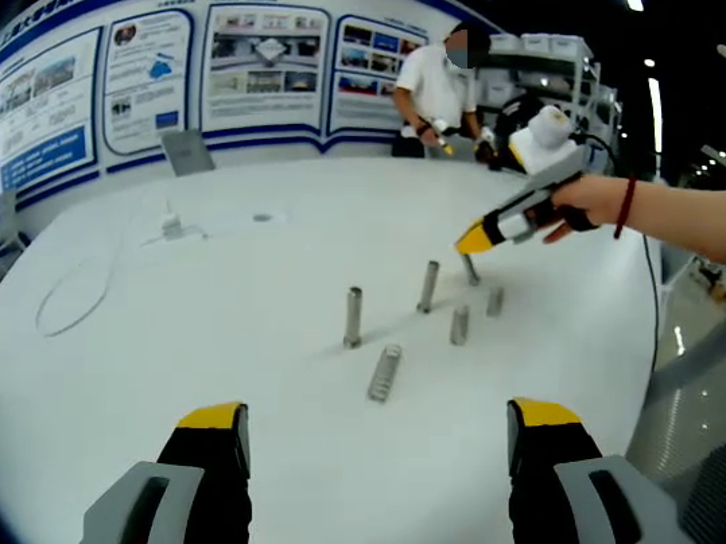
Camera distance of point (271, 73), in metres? 1.675
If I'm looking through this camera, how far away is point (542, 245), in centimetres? 50.2
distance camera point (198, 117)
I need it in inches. 62.2
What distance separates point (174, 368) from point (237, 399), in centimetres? 7.3
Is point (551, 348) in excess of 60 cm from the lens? no
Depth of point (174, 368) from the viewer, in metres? 0.203
